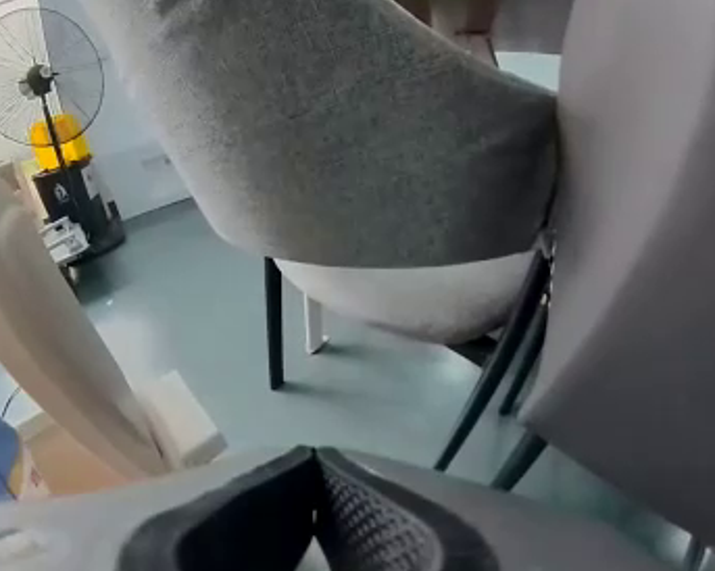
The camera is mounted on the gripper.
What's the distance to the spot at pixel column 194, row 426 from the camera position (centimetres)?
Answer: 24.2 centimetres or so.
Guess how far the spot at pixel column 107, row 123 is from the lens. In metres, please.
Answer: About 1.716 metres.
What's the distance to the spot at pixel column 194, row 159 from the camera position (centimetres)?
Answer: Close to 20.5 centimetres.
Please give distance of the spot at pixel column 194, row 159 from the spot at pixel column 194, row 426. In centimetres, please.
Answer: Just about 22.5 centimetres.
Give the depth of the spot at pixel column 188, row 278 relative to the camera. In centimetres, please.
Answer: Around 124.4 centimetres.
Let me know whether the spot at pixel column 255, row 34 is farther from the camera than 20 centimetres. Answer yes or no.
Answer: No
